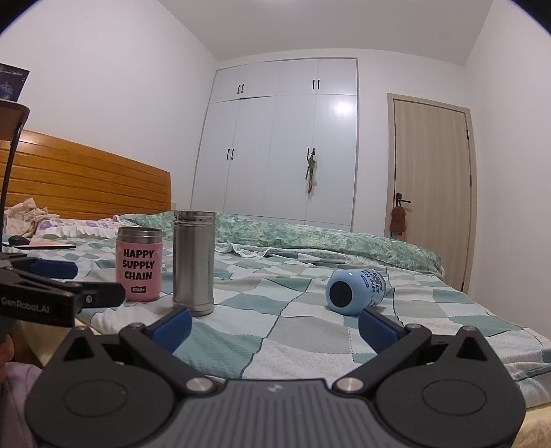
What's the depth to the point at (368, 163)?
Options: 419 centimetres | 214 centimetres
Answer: 214 centimetres
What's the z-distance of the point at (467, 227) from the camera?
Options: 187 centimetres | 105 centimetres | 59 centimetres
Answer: 187 centimetres
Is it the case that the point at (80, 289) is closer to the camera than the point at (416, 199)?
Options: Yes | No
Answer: Yes
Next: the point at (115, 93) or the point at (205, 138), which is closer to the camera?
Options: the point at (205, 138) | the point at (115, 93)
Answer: the point at (115, 93)
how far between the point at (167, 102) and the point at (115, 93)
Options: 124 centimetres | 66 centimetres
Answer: 66 centimetres
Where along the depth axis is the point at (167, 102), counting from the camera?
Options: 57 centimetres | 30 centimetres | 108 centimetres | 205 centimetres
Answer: 205 centimetres
